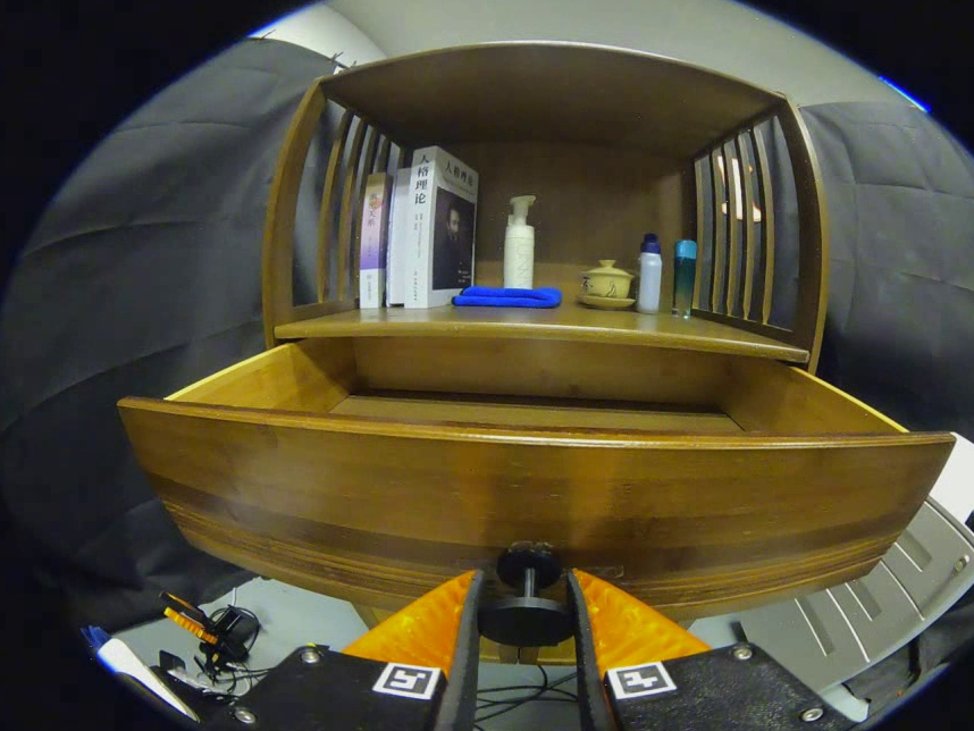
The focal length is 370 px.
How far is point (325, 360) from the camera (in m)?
0.375
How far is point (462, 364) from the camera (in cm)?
43.7
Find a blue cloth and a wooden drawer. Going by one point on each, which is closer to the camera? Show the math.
Blue cloth: pixel (481, 296), depth ≈ 48.0 cm
Wooden drawer: pixel (360, 458), depth ≈ 12.1 cm
Compare the depths: 12.1 < 48.0
Answer: wooden drawer
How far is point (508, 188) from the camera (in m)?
0.536
